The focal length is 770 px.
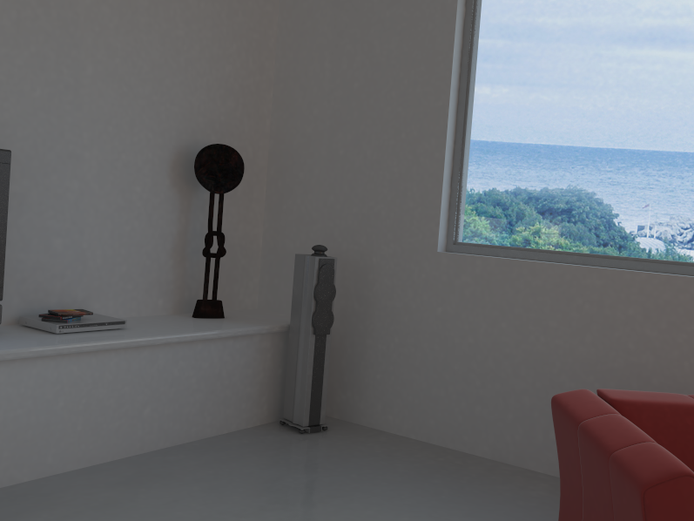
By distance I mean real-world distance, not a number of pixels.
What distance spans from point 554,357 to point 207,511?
6.78ft

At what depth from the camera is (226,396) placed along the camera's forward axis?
4.74 metres

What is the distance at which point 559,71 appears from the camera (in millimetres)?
4462

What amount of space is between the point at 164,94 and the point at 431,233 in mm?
1896

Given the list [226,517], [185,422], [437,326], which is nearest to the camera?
[226,517]

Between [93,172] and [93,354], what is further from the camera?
[93,172]

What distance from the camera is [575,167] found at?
4.40 m

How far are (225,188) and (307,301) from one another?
926 millimetres

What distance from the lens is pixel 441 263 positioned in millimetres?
4792

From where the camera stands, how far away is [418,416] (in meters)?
4.89

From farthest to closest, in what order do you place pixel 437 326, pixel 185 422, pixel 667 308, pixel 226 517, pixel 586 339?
pixel 437 326, pixel 185 422, pixel 586 339, pixel 667 308, pixel 226 517

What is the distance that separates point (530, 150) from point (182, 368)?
94.5 inches

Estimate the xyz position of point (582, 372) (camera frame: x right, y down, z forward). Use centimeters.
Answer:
(131, 62, 424)

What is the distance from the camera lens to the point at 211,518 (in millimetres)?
3429

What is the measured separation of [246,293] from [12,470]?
7.41ft

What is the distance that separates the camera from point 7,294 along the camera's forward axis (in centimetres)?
421

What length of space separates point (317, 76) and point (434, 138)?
3.57 feet

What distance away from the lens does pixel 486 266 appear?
4.60m

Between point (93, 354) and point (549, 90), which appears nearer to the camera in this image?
point (93, 354)

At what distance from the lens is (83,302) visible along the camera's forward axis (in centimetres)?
458

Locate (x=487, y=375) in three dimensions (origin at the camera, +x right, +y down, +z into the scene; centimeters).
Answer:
(84, 69, 460)

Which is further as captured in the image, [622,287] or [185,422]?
[185,422]

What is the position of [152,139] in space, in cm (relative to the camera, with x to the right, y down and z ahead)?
(-121, -75, 486)
